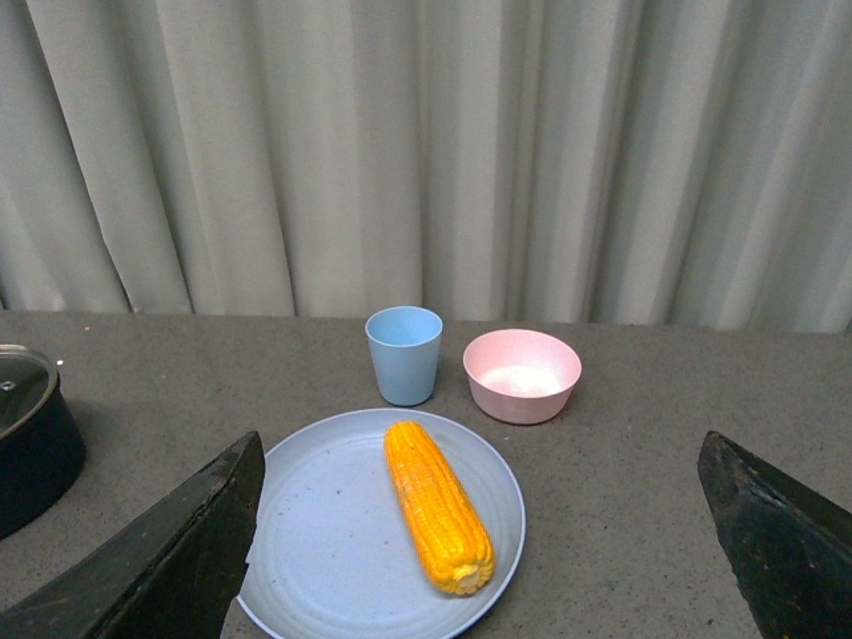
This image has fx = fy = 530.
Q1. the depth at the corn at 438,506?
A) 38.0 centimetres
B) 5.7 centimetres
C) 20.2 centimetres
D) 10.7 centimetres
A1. A) 38.0 centimetres

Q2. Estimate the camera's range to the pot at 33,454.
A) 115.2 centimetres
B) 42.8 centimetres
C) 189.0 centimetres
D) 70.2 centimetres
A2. B) 42.8 centimetres

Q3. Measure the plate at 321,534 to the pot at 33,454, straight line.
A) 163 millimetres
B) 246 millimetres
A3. B) 246 millimetres

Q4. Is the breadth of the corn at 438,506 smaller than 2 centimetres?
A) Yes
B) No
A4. B) No

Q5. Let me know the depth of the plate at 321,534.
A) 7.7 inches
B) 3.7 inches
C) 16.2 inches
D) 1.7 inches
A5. C) 16.2 inches

